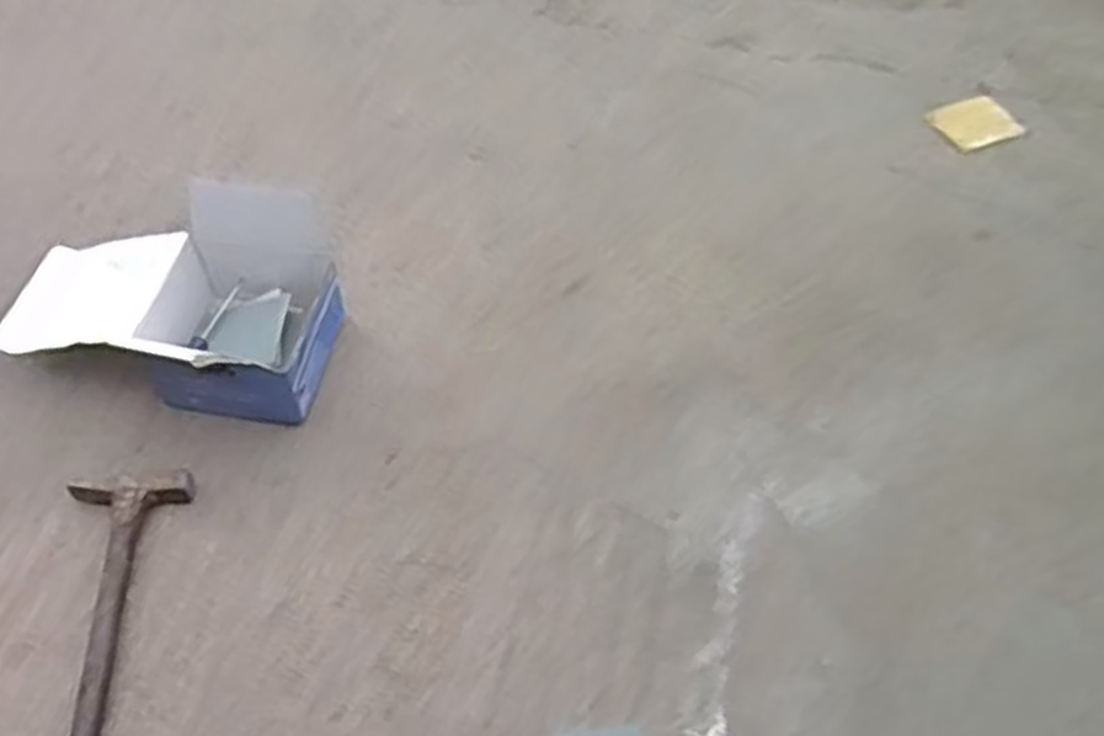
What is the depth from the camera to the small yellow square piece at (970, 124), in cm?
116.8
